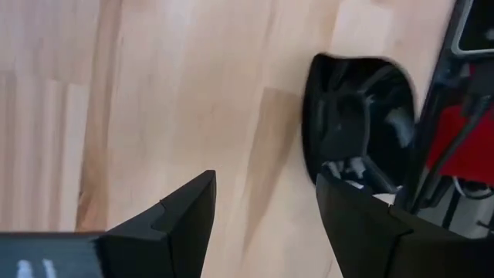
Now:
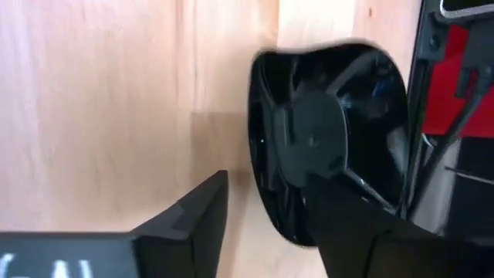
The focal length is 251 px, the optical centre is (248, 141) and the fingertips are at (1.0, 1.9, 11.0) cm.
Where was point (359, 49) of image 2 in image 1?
[381, 63]
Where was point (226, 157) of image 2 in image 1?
[281, 123]
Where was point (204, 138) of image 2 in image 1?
[269, 106]
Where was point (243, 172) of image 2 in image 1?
[290, 136]
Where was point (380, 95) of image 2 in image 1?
[393, 98]
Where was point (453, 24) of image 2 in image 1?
[464, 60]
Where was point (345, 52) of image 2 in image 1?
[373, 64]
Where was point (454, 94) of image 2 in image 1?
[459, 113]
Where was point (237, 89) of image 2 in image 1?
[297, 78]
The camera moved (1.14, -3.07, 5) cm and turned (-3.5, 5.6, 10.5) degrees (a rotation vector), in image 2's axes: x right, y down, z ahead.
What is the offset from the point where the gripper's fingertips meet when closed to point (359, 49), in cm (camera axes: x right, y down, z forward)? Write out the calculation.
Match in image 1: (381, 63)
Lens distortion: small, but the parallax is too slight for a reliable depth
Depth by eye ≈ 9.6 cm
Right of the camera = (x − centre x) × depth ÷ focal length = (359 − 248) × 9.6 ÷ 251 = 4.2 cm
Down from the camera = (y − centre y) × depth ÷ focal length = (49 − 141) × 9.6 ÷ 251 = -3.5 cm
Offset = (right, down, depth) − fingertips = (4.2, -3.5, 9.6) − (1.0, 1.9, 11.0) = (3.2, -5.4, -1.4) cm
Between the fingers? no
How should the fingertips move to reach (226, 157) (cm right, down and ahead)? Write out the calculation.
Match in image 1: (281, 123)
Lens distortion: small
With the camera's turn undone = (281, 123) rotated by (3.5, -5.6, -10.5) degrees = (251, 104)
Shift in y = 104 − 157 = -53 px
Pixels from centre = 104 − 141 = -37 px
Depth = (focal length × move down − pixels from centre × move ahead) ÷ shift = (251 × (-3.07) − (-37) × 5) ÷ (-53) = (-770.57 − (-185)) ÷ (-53) = -585.57 ÷ (-53) = 11.0 cm
Right of the camera = (x − centre x) × depth ÷ focal length = (226 − 248) × 11.0 ÷ 251 = -1.0 cm
Down from the camera = (y − centre y) × depth ÷ focal length = (157 − 141) × 11.0 ÷ 251 = 0.7 cm
Offset = (right, down, depth) − fingertips = (-1.0, 0.7, 11.0) − (1.0, 1.9, 11.0) = (-2.0, -1.2, 0.0) cm
Between the fingers? maybe
